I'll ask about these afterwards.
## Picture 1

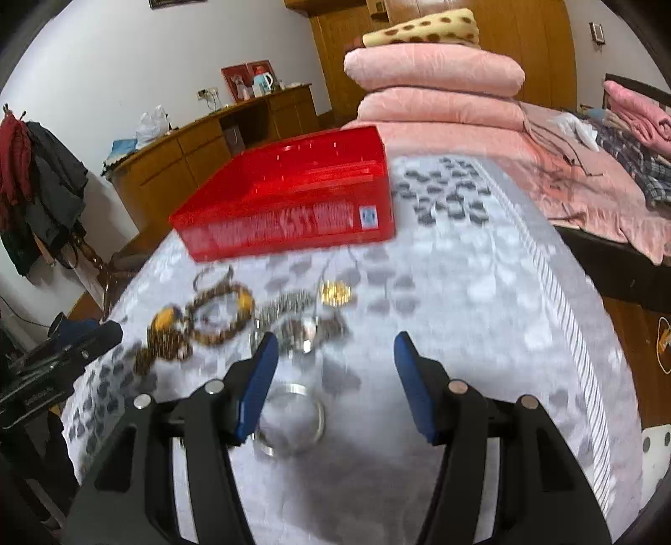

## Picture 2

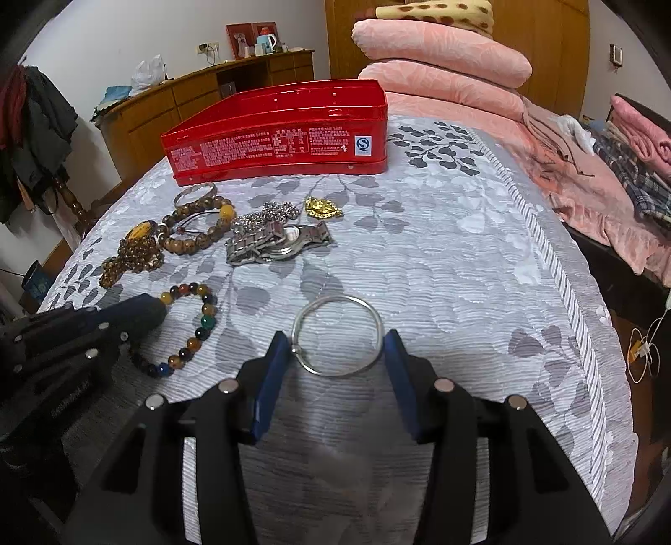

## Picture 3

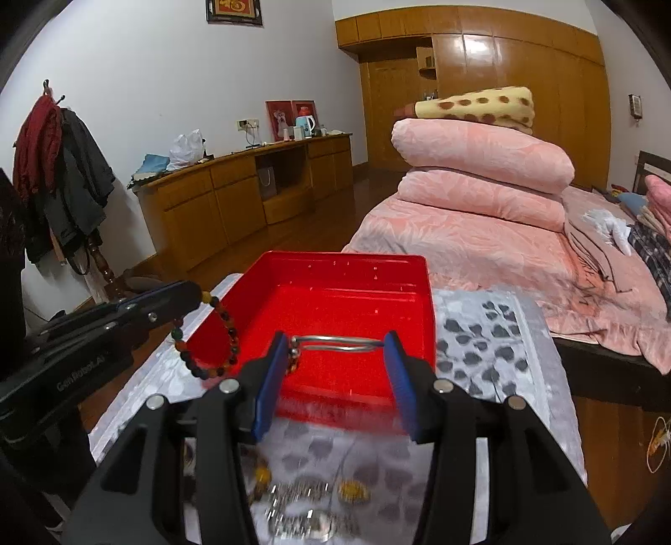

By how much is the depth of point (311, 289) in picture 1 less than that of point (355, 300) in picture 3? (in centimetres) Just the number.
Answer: 16.5
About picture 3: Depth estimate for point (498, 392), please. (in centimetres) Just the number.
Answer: 21.6
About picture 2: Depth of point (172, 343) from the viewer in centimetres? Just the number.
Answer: 12.4
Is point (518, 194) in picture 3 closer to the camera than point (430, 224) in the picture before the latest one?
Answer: no
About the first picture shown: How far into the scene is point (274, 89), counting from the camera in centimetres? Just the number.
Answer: 189.1
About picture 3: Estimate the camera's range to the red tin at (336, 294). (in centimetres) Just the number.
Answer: 39.7
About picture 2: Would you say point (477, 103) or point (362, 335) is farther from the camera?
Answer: point (477, 103)
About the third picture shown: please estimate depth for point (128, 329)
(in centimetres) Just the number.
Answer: 9.4
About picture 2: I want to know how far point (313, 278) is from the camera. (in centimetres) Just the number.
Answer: 15.1
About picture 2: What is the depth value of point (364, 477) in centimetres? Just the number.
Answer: 8.0
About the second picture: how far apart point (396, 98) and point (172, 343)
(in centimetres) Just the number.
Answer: 89.6
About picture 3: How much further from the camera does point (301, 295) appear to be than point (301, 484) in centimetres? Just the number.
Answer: 23.9
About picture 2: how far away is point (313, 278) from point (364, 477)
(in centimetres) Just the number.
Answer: 11.0
